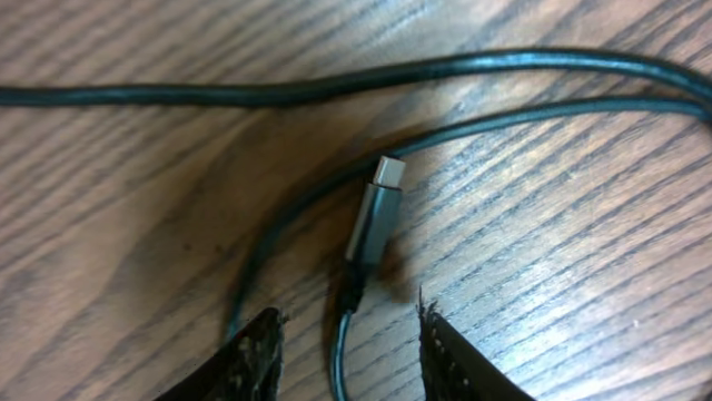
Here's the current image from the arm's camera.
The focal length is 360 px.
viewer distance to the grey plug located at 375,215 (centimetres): 9
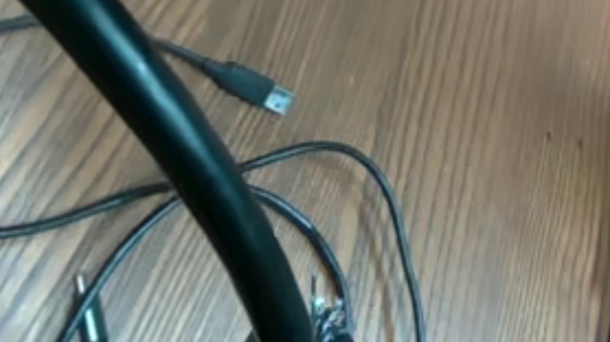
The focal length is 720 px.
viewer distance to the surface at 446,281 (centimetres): 40
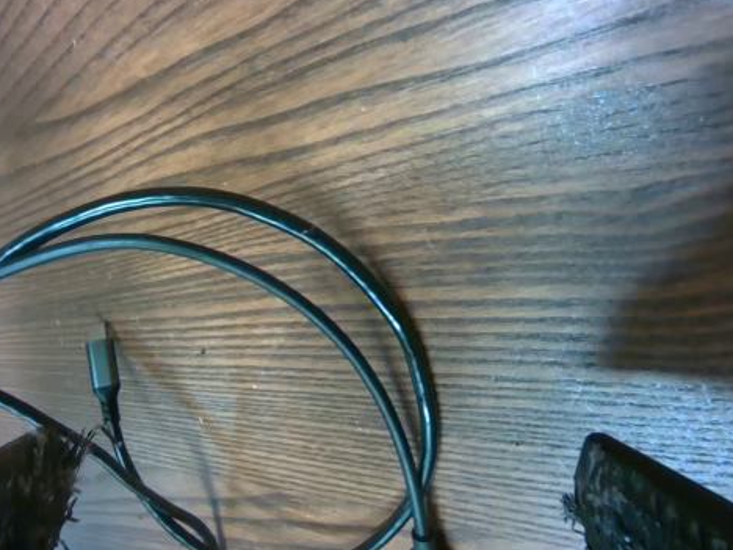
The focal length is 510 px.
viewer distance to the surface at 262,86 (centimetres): 13
